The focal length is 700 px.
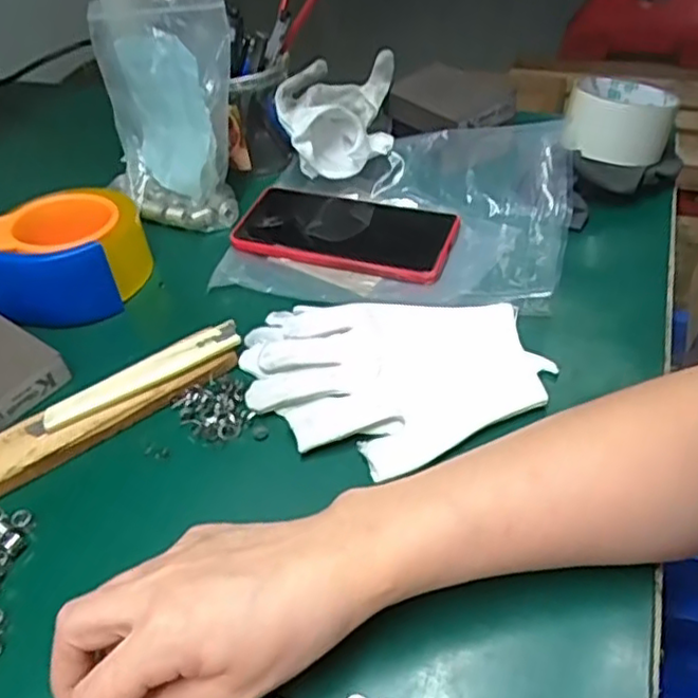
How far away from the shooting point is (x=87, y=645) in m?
0.283

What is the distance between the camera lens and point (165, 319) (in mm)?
501

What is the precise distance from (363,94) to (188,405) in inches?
12.96

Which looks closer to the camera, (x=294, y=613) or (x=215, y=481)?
(x=294, y=613)

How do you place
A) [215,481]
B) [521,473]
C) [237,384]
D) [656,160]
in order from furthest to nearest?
[656,160]
[237,384]
[215,481]
[521,473]

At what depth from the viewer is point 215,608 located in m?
0.267

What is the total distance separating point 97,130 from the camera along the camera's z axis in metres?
0.625

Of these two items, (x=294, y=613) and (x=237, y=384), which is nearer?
(x=294, y=613)

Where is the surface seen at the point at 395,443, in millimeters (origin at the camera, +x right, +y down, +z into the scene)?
(26, 53, 392)

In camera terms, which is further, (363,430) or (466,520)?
(363,430)

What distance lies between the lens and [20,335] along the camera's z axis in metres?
0.456

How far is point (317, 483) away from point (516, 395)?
4.98 inches

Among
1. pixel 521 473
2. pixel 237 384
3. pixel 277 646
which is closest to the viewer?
pixel 277 646

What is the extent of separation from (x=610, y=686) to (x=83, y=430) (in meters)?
0.305

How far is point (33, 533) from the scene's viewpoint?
0.380 meters

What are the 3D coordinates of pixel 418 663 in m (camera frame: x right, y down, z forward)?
(0.031, 0.139, 0.307)

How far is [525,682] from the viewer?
29.7 cm

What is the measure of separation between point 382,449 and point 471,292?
13.9 centimetres

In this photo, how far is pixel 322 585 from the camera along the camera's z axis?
0.915 feet

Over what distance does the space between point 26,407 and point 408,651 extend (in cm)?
28.2

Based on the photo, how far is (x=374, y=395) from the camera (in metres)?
0.414

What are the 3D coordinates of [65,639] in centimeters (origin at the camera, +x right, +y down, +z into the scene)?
(-11.5, 11.8, 28.2)

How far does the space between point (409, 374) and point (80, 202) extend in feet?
0.930
